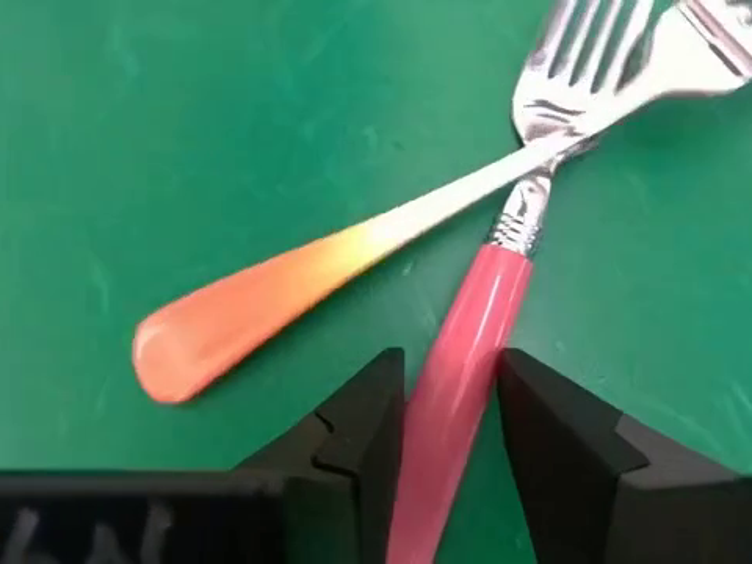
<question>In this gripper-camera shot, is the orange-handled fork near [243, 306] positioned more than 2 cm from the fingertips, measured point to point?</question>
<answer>Yes.</answer>
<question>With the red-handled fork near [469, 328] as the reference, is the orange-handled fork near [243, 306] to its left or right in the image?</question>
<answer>left</answer>
